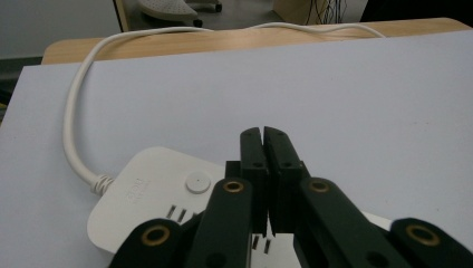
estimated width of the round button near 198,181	1.4 centimetres
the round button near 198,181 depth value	14.4 centimetres
